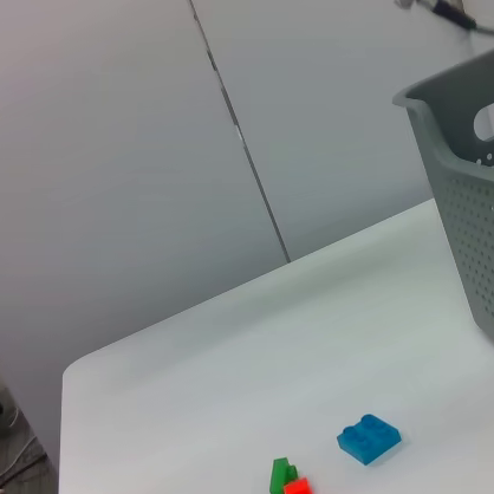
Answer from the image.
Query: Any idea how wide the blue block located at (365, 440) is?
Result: 34mm
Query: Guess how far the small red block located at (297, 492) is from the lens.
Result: 460mm
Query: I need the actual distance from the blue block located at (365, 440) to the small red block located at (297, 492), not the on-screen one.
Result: 62mm
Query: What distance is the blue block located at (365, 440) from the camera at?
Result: 491mm
